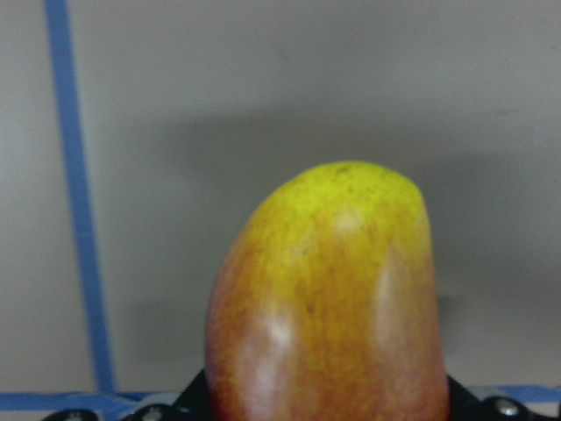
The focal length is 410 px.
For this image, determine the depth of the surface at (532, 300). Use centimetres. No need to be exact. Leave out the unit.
21
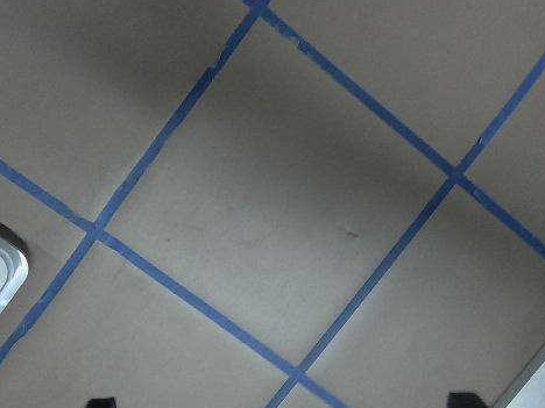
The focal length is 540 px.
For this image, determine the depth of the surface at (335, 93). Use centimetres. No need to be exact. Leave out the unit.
49
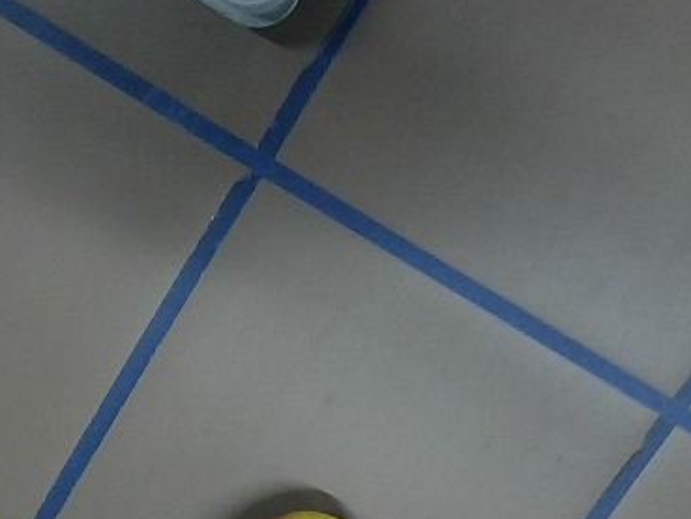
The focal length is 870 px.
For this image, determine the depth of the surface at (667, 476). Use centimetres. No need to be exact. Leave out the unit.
44
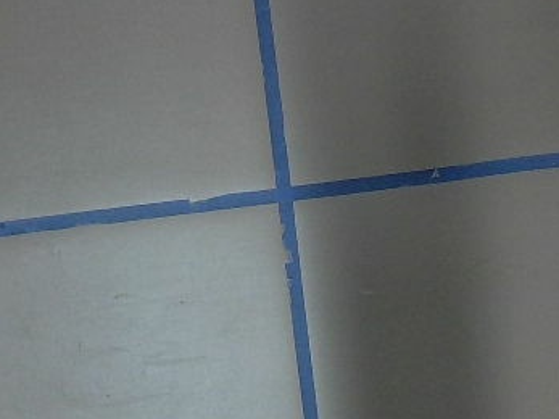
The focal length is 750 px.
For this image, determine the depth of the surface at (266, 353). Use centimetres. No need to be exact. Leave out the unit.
52
